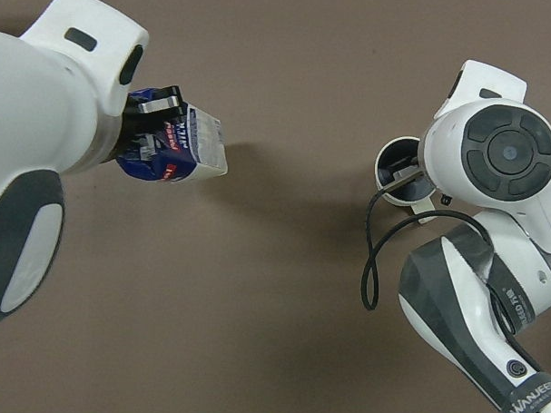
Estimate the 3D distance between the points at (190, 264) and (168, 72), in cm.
27.2
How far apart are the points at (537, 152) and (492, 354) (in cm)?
14.8
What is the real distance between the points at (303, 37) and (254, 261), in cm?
32.1
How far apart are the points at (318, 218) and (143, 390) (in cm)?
32.4
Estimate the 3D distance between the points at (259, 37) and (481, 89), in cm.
41.4
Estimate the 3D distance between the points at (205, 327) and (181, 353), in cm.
4.8
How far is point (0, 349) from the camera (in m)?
0.828
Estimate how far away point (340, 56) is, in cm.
87.8
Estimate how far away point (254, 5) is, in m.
0.886
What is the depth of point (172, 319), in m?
0.840
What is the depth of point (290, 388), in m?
0.827
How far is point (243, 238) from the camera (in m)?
0.849
